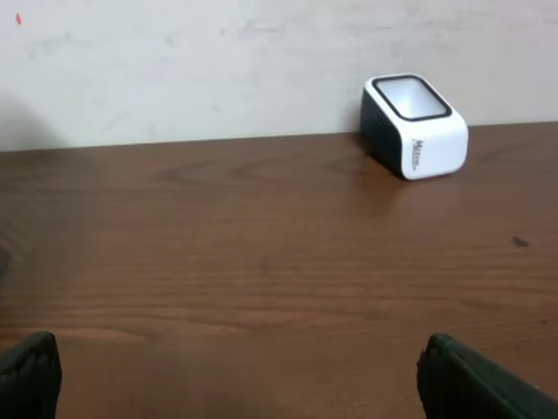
<question>How far apart sideways are the gripper tips and the scanner, and in what direction (centimetres)? Round it. Use a full sentence.</question>
<answer>The off-center distance of the scanner from the gripper centerline is 19 centimeters right.</answer>
<question>Please tell me the depth of the scanner as seen from the camera. In centimetres, please. Round it. Use a full sentence.</question>
<answer>From the lens, the scanner is about 48 centimeters away.</answer>
